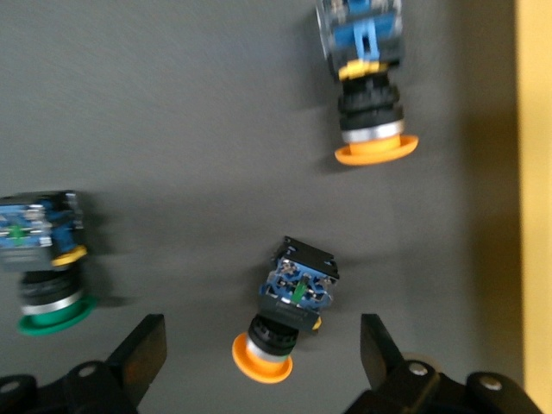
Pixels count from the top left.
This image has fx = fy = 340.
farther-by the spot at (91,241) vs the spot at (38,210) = 3.5 cm
